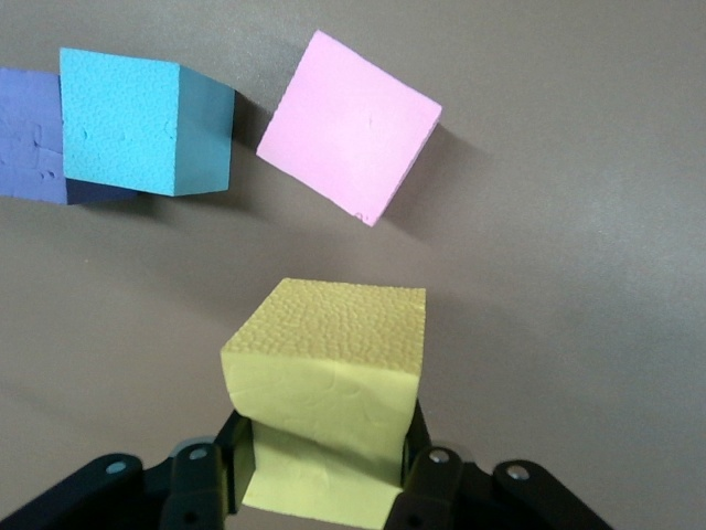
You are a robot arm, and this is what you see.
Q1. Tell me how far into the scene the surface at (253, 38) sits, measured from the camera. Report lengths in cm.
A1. About 24.0 cm

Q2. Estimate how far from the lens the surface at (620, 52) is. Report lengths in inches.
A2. About 8.6 in

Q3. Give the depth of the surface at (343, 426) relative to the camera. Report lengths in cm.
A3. About 12.9 cm

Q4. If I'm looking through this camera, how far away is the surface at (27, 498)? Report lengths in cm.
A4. About 34.0 cm

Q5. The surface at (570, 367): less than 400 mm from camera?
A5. Yes

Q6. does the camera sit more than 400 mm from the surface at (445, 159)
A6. No

